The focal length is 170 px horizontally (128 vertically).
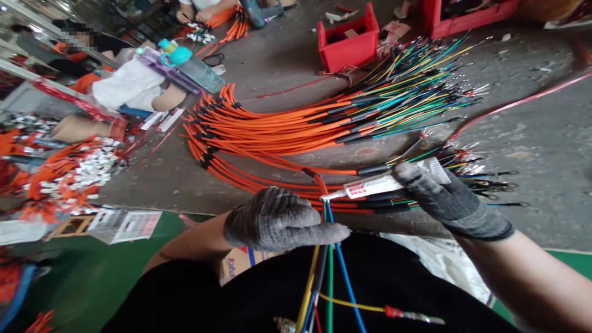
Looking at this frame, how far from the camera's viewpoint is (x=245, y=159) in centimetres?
54.3

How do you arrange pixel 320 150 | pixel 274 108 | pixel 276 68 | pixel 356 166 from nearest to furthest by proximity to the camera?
pixel 356 166 → pixel 320 150 → pixel 274 108 → pixel 276 68

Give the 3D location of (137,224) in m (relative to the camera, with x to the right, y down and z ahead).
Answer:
(-1.417, 0.684, 1.553)

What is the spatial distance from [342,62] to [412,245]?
0.663m

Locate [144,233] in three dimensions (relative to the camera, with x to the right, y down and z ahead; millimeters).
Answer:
(-1388, 806, 1603)

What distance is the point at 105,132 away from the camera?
997 mm

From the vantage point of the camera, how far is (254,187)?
49.3cm

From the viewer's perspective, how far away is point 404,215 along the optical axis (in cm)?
34.3

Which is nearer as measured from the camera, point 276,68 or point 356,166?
point 356,166

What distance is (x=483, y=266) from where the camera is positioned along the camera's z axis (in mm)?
223

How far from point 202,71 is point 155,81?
0.260m

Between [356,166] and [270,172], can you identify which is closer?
[356,166]

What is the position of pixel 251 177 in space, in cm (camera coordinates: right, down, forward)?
(-13.5, 4.4, 51.7)

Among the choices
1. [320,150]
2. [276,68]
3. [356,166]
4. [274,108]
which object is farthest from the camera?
[276,68]

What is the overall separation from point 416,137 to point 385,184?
28.2cm

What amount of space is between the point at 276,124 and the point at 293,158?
14.5 centimetres

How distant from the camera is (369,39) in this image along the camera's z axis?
0.436m

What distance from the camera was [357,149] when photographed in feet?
1.409

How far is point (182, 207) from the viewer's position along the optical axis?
58.6cm

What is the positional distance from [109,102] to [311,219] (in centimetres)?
111.0

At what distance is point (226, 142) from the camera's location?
543 mm

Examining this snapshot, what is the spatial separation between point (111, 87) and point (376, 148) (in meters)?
1.049
